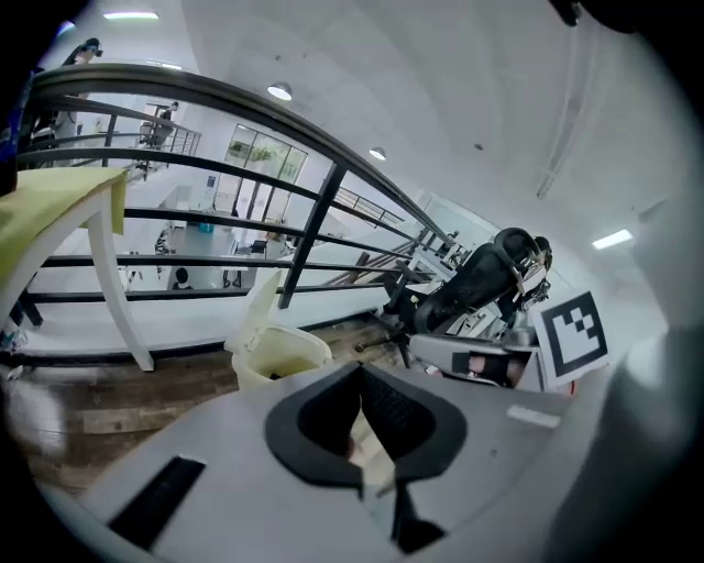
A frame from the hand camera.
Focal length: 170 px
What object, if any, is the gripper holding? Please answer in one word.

Nothing

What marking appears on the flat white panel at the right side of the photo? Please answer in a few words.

A black-and-white square marker pattern

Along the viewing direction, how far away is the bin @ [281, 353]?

Its depth is about 0.57 m.

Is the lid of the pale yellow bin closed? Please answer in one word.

No

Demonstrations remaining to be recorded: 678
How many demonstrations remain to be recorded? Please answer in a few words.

678 demonstrations

